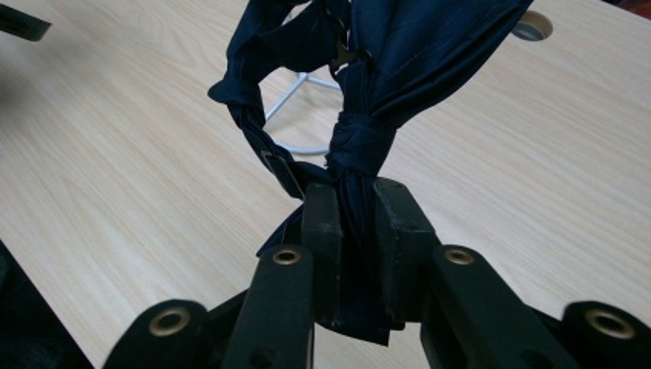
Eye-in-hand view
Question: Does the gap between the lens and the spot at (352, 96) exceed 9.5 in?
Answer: No.

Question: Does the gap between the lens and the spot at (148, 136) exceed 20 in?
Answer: No.

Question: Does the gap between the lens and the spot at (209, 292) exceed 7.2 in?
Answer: Yes.

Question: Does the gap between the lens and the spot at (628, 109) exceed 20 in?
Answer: No.

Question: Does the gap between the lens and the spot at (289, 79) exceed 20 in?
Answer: No.

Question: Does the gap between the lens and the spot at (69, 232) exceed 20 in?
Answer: No.

